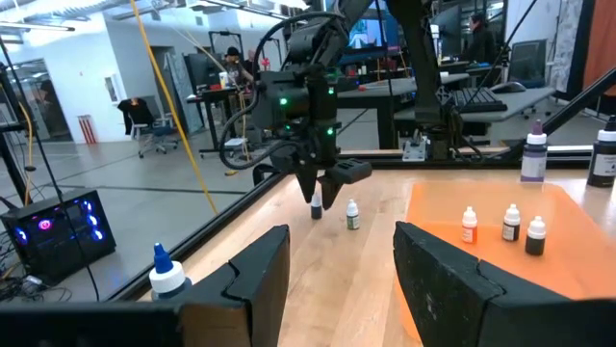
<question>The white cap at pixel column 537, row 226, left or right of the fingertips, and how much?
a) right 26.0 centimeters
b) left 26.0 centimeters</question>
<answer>a</answer>
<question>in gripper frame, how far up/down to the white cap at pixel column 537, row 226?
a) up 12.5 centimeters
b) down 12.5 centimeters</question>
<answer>b</answer>
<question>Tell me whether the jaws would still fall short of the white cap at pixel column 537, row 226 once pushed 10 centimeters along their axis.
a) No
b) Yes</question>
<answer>b</answer>
